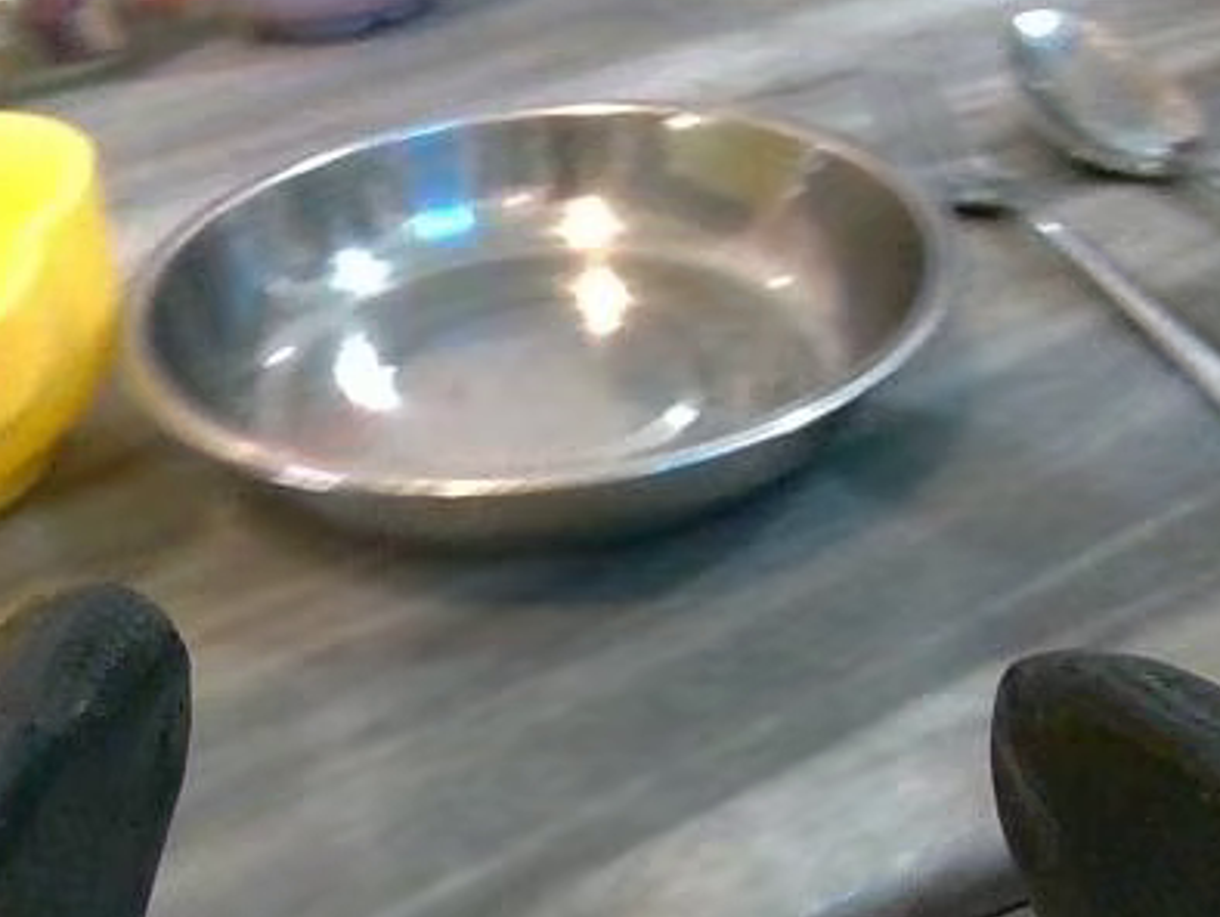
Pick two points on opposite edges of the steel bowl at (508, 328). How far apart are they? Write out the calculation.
Actual size ≈ 14.4 cm
Opposite edges: (133, 366), (949, 284)
Size in pixels = √((949 - 133)² + (366 - 284)²) = 820 px
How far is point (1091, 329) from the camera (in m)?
0.24
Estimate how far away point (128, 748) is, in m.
0.09
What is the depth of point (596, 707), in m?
0.18
